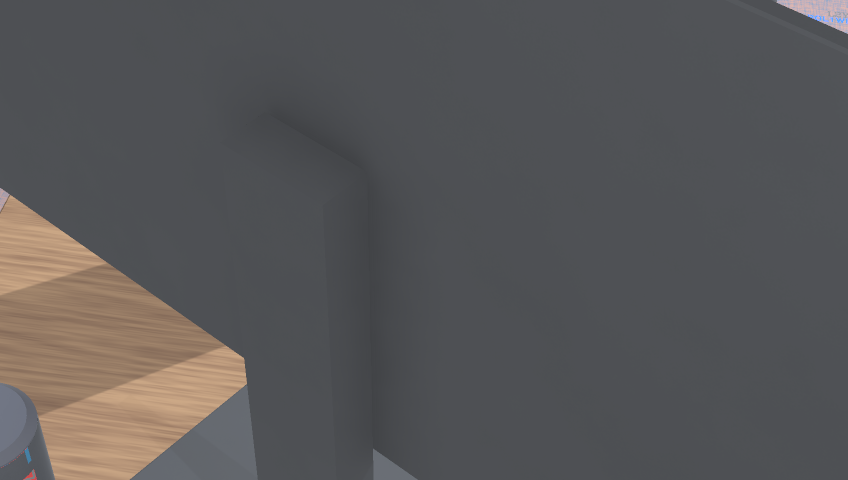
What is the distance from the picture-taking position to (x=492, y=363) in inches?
22.92

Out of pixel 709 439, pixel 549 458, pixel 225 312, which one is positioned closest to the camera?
pixel 709 439

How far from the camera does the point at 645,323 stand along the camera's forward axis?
50.5 centimetres

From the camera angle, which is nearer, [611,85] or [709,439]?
[611,85]

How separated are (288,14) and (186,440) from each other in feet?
1.107

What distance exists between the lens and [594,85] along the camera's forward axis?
0.459m

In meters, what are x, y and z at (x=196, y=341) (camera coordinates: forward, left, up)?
(0.875, 0.135, -0.060)

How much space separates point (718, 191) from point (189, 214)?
30.8 centimetres

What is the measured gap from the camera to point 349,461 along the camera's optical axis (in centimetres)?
67.2

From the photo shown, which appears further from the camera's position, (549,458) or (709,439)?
(549,458)

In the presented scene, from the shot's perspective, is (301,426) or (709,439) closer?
(709,439)

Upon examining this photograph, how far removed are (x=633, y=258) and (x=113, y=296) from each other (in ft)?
1.595

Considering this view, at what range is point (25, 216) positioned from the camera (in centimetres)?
95.1

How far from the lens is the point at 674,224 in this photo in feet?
1.538

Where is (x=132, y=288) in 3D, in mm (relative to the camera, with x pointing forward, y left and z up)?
(906, 179, -30)

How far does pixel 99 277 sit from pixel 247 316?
29.8 cm

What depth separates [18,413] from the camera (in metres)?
0.664

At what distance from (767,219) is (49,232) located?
0.606 metres

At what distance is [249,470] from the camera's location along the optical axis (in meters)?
0.796

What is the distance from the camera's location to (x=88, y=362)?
0.863 metres

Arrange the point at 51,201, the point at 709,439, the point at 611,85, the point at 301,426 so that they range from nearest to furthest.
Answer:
the point at 611,85 → the point at 709,439 → the point at 301,426 → the point at 51,201

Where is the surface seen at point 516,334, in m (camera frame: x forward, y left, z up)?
(0.560, -0.035, -0.036)

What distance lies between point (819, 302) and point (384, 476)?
1.286ft
